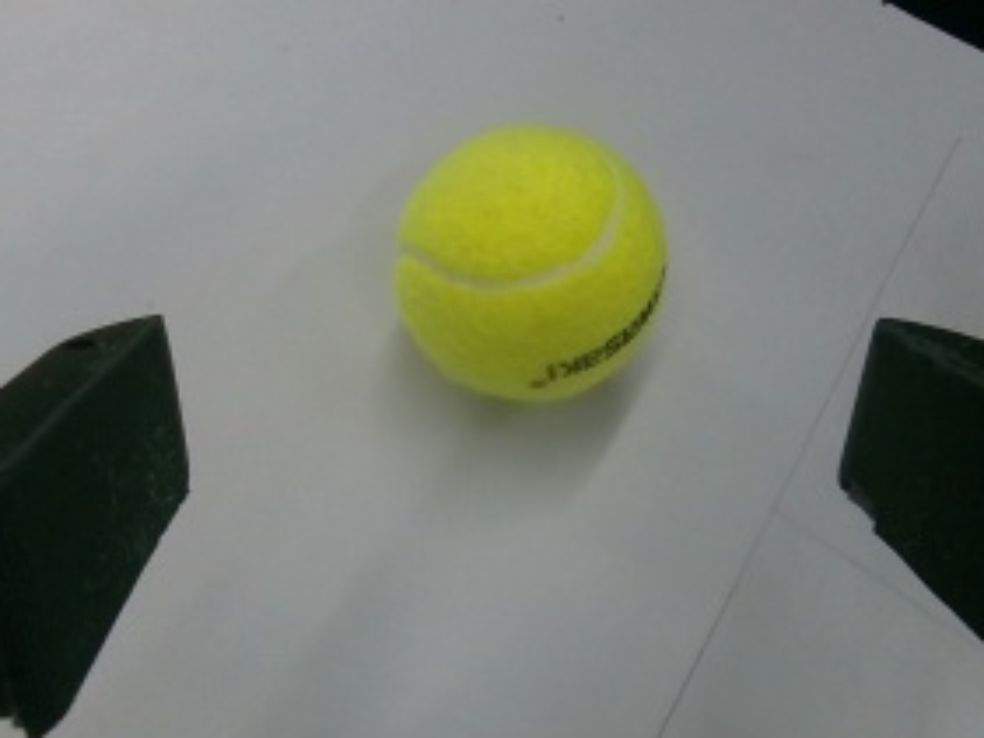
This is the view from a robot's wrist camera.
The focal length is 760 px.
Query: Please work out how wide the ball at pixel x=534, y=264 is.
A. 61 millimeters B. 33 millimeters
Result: A
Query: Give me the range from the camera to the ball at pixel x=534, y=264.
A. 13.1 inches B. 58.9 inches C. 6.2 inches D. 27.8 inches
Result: C
